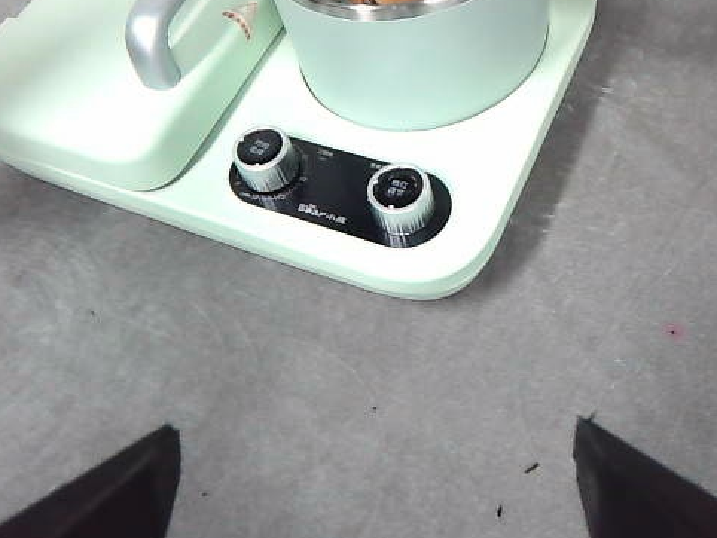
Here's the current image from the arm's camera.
<question>How far off is point (134, 421) from whoever took this picture?</question>
<answer>39.0 centimetres</answer>
<question>Along the viewing direction, how far away is point (528, 211)?</question>
<answer>40.6 centimetres</answer>
<question>Point (27, 470) is less than 90 centimetres from camera, true? Reply YES or NO.</question>
<answer>YES</answer>
<question>What is the distance between the steamer near (409, 55) and point (302, 281), measured point to point?</question>
<answer>15.0 centimetres</answer>
<question>Are the camera and point (302, 281) separated by more than 23 centimetres? Reply YES or NO.</question>
<answer>YES</answer>
<question>Estimate the true distance between point (528, 211) and point (27, 470).</question>
<answer>33.0 centimetres</answer>
<question>Which is more close to camera, point (543, 216) or the steamer near (409, 55)?</question>
<answer>the steamer near (409, 55)</answer>
<question>Where along the depth axis is point (507, 476), counting from the camera?</question>
<answer>33.3 centimetres</answer>
